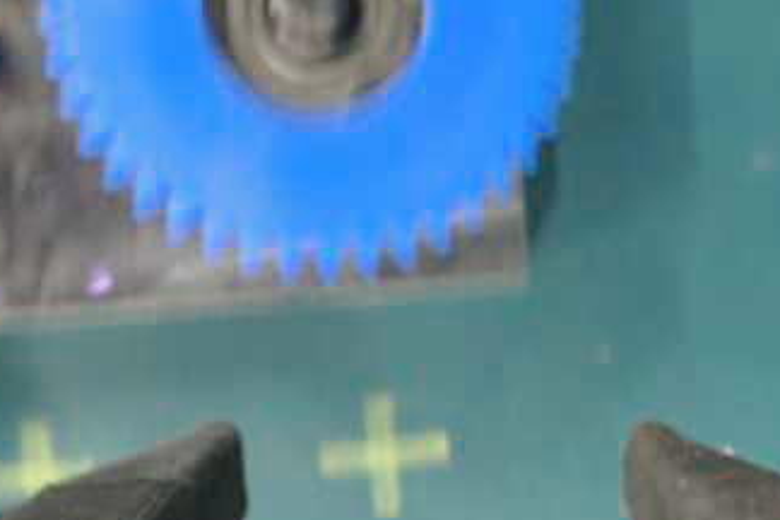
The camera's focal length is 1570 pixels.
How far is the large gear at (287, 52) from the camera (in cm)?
24.8
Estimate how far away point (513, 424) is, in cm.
32.9
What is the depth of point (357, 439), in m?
0.327
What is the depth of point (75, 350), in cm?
32.1
